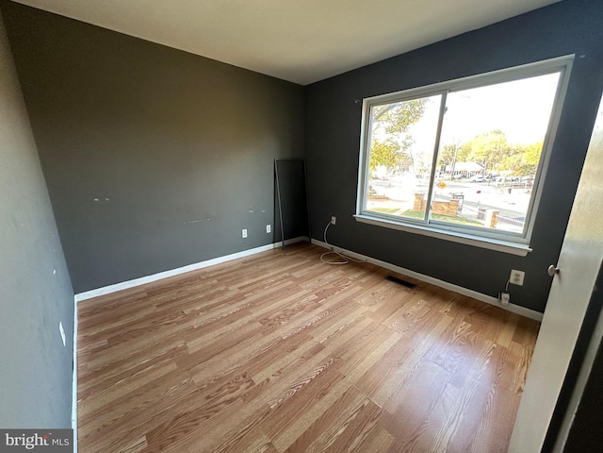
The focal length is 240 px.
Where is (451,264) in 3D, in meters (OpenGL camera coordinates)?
(1.58, -0.40, -2.47)

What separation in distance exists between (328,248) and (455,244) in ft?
5.82

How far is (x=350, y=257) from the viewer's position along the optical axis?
3.40 metres

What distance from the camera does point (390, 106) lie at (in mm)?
2834

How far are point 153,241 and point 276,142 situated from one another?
208cm

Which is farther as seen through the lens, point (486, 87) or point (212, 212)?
point (212, 212)

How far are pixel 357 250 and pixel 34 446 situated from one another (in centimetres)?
310

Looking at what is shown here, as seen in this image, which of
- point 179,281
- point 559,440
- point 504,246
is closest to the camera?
point 559,440

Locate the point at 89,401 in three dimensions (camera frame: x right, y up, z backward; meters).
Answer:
(-1.19, -0.99, -1.33)

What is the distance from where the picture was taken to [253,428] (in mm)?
1202

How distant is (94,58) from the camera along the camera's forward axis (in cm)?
206

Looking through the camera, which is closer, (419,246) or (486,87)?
(486,87)

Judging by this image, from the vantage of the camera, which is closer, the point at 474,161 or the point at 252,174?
the point at 474,161

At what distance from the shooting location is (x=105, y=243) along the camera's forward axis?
2336 millimetres

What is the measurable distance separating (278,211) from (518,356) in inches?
118

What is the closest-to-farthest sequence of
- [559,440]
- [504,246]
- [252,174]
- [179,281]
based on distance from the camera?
[559,440] < [504,246] < [179,281] < [252,174]

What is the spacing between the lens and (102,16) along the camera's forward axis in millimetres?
1908

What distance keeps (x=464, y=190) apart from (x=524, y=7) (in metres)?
1.40

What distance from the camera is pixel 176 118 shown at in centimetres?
255

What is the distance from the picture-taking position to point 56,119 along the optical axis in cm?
197

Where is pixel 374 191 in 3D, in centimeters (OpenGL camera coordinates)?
(98, 47, -316)

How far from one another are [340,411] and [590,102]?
262 cm

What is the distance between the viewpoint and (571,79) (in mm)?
1690
